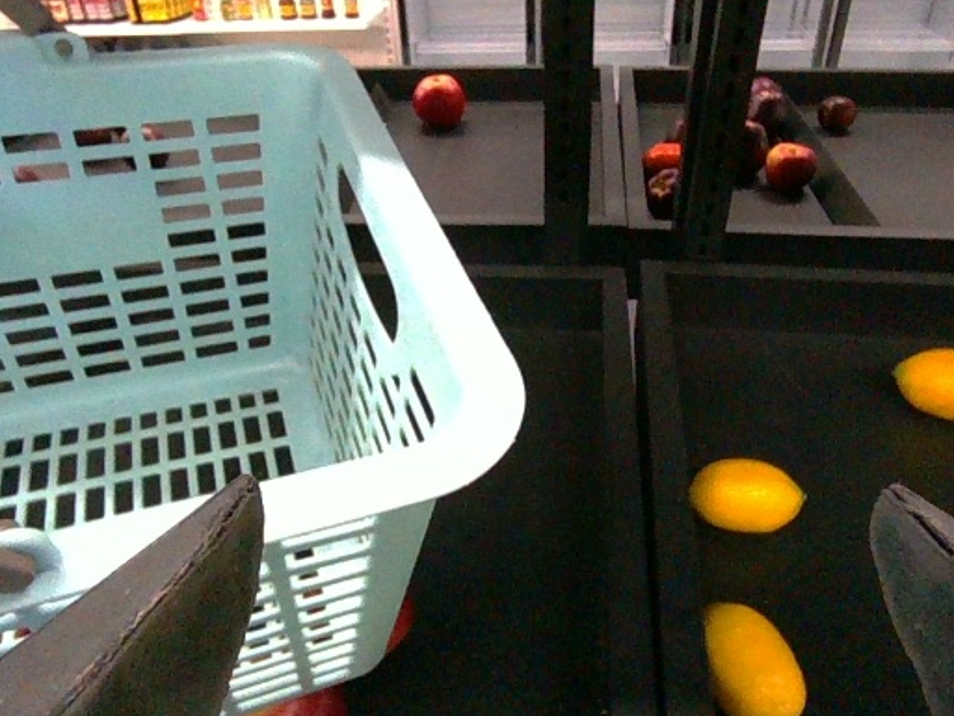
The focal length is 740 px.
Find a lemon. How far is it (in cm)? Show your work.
Location: (746, 495)
Edge pixels: (748, 458), (748, 532)
Size in pixels = 532 − 458 = 74 px
Physical size ≈ 6.0 cm
Distance from the camera = focal length × physical size / size in pixels = 740 × 6.0 / 74 = 60.0 cm
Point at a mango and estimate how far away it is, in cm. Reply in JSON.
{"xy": [754, 664], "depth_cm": 46.1}
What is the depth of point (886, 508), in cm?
9.7
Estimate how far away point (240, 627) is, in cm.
9.1
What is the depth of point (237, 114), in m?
0.371
